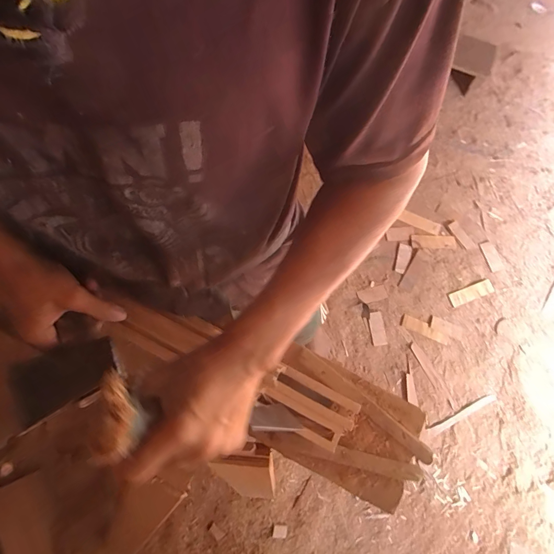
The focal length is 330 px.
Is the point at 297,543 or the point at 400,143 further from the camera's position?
the point at 297,543

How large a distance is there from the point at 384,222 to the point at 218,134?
0.172 meters

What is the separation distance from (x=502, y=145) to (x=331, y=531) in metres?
1.742

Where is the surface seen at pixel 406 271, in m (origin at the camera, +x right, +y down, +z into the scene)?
(0.535, -0.023, 1.378)

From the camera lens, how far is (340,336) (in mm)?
1277

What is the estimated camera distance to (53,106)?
0.501 feet

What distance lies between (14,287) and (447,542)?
1.357 meters

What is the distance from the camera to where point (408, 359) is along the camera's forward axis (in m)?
1.257

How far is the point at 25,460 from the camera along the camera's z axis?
98.1cm

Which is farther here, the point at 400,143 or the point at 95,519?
the point at 95,519

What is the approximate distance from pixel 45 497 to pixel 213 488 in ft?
1.520

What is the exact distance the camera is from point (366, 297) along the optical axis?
133.0 centimetres

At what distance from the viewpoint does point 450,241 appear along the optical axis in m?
1.402

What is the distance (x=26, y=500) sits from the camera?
913 millimetres

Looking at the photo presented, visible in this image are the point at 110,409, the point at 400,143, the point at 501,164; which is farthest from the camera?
the point at 501,164

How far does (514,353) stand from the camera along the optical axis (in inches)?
49.55

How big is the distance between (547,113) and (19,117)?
2.125 metres

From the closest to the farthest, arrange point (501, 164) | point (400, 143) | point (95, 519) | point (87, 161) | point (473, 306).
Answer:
point (87, 161), point (400, 143), point (95, 519), point (473, 306), point (501, 164)

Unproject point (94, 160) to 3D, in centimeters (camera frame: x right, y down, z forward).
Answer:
(-10.2, -6.5, 18.8)

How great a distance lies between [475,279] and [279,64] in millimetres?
1442

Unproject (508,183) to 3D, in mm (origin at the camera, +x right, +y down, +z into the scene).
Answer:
(1032, -419, 1494)

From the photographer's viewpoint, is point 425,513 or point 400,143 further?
point 425,513

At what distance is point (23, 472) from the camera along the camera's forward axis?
3.131 feet
